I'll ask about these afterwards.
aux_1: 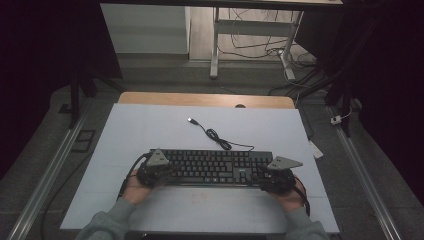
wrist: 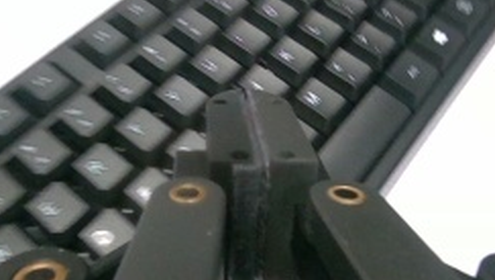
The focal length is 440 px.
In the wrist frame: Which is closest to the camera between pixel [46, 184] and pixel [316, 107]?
Pixel [46, 184].
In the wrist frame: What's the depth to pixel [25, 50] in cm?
19.0cm.
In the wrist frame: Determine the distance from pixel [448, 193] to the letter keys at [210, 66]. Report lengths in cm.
10.1cm.
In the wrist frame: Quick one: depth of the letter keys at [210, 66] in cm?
16.5cm.
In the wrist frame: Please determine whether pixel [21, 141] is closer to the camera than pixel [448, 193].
Yep.
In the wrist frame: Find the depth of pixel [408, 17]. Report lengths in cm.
18.9cm.
